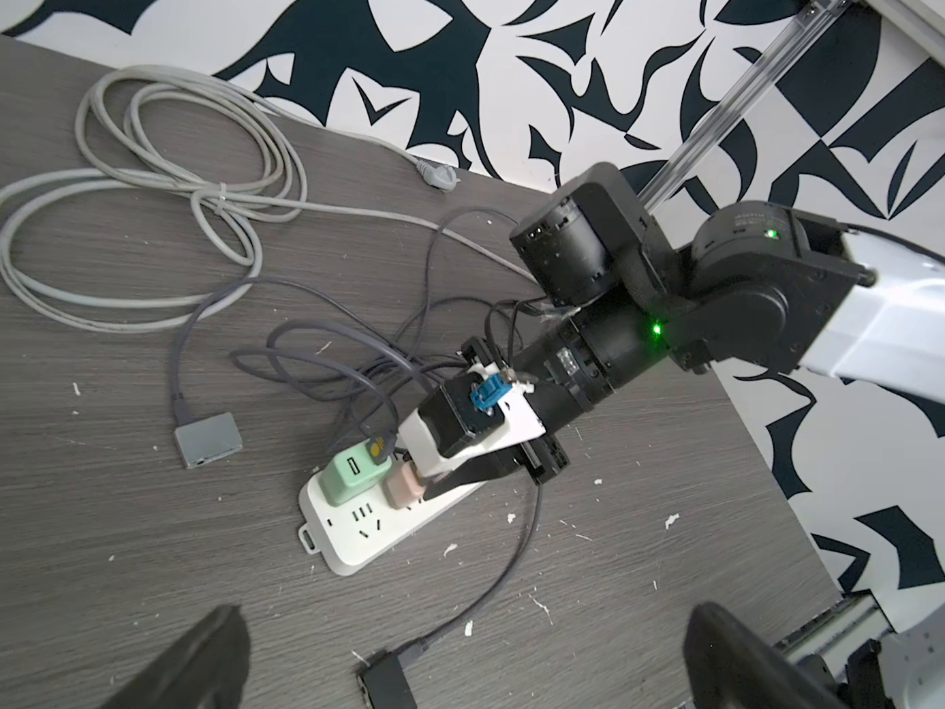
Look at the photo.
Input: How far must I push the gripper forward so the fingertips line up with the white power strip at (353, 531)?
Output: Close to 194mm.
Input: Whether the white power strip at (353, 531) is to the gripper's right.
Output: no
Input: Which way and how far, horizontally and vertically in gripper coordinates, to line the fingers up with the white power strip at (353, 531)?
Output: Go 79mm left and 164mm down.
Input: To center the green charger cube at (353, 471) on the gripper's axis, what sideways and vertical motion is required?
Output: Move 74mm left and 113mm down.
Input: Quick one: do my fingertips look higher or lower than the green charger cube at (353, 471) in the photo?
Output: The fingertips are lower in the photo.
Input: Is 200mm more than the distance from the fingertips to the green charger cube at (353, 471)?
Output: no
